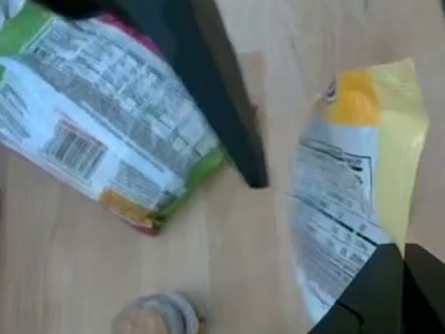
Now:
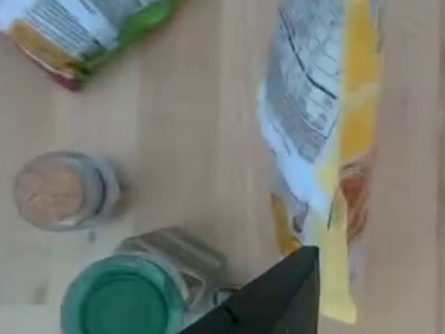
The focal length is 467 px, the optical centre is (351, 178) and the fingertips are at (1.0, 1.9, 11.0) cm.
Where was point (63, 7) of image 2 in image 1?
[139, 171]
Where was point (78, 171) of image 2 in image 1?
[160, 314]
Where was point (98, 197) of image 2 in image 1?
[180, 332]
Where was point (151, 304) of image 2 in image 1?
out of view
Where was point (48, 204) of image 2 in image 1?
out of view
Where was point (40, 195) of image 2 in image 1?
out of view
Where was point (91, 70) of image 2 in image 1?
[165, 217]
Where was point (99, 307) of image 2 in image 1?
out of view
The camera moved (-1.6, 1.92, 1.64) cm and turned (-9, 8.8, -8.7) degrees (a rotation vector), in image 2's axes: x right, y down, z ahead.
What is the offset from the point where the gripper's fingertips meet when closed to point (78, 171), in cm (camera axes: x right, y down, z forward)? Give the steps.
In image 1: (160, 314)
Lens distortion: small
Corrected for the turn = (160, 314) rotated by (9, -8.8, 8.7) degrees = (63, 208)
Parallax in y = 208 - 171 = 37 px
Pixels from centre = 208 - 178 = 30 px
Depth = (focal length × move down - pixels from centre × move ahead) / parallax = (467 × 1.92 - 30 × 1.64) / 37 = (896.64 - 49.2) / 37 = 847.44 / 37 = 22.9 cm
Right of the camera = (x - centre x) × depth / focal length = (78 - 351) × 22.9 / 467 = -13.4 cm
Down from the camera = (y - centre y) × depth / focal length = (171 - 178) × 22.9 / 467 = -0.3 cm
From the fingertips = (right, down, depth) - fingertips = (-13.4, -0.3, 22.9) - (1.0, 1.9, 11.0) = (-14.4, -2.2, 11.9) cm
Is that point where the fingertips would close? no
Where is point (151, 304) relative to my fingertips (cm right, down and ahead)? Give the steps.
In image 1: out of view, so can't triangulate
Depth ≈ 17.6 cm
Right of the camera = (x - centre x) × depth / focal length = (151 - 351) × 17.6 / 467 = -7.5 cm
Down from the camera = (y - centre y) × depth / focal length = (304 - 178) × 17.6 / 467 = 4.7 cm
From the fingertips = (right, down, depth) - fingertips = (-7.5, 4.7, 17.6) - (1.0, 1.9, 11.0) = (-8.5, 2.8, 6.6) cm
Is that point where the fingertips would close? no
